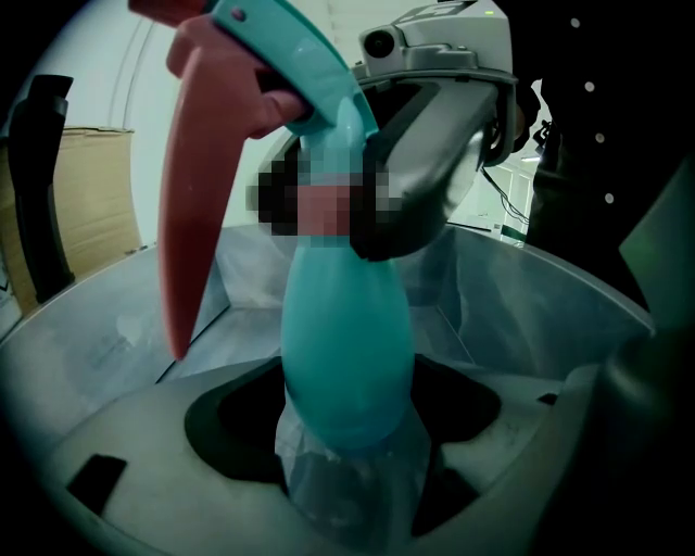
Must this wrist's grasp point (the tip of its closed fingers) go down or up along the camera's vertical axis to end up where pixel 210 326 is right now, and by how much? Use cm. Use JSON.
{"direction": "down", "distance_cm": 2.8}

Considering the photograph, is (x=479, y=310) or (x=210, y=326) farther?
(x=210, y=326)

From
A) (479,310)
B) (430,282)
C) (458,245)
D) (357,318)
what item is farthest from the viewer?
(430,282)

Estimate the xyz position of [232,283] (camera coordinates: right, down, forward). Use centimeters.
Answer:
(-19.3, 1.4, 24.3)

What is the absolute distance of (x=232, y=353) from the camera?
0.569 feet

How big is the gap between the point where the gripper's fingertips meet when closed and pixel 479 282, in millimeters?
154

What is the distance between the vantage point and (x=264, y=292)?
24.7 centimetres

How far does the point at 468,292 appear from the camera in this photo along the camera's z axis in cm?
17.5

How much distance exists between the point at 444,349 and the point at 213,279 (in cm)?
35.0

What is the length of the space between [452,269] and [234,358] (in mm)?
315

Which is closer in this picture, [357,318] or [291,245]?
[357,318]

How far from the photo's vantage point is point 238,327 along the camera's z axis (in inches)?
8.53

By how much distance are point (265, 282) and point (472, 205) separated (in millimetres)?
4495

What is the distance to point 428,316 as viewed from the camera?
0.748ft

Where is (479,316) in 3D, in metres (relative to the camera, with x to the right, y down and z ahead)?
(0.148, 0.046, 0.152)

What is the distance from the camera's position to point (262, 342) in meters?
0.194

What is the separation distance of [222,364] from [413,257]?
0.935 feet

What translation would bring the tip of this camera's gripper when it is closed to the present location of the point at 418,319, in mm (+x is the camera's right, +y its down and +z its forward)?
(96, 11, 114)

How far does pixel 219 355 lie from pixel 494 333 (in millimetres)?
318

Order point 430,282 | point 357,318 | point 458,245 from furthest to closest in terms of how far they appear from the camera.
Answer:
point 430,282
point 458,245
point 357,318

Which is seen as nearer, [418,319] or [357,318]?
[357,318]

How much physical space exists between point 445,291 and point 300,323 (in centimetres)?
23.6

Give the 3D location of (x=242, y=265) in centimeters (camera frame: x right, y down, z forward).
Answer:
(-16.3, -1.6, 22.9)

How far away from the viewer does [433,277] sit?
228 millimetres

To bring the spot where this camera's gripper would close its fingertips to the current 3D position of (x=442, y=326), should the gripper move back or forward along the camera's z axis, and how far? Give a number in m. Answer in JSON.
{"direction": "forward", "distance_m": 0.099}

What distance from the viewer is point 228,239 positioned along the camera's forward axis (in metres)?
0.212

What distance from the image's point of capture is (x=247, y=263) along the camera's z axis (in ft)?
0.744
